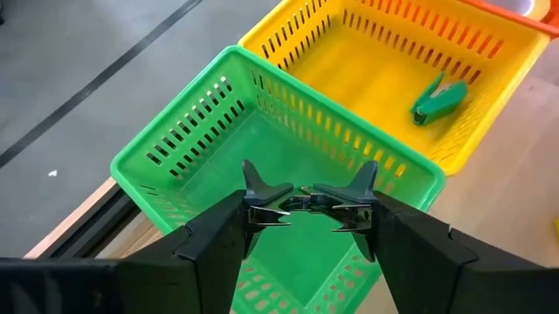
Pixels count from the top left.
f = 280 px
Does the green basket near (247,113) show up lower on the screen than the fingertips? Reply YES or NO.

NO

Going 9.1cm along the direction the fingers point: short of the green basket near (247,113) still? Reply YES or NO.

YES

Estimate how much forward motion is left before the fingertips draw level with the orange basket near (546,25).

8.0cm

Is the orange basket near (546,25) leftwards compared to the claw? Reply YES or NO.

NO

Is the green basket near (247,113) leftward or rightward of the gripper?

Left

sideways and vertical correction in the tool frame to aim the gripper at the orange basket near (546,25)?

Right 14.0cm, up 7.2cm

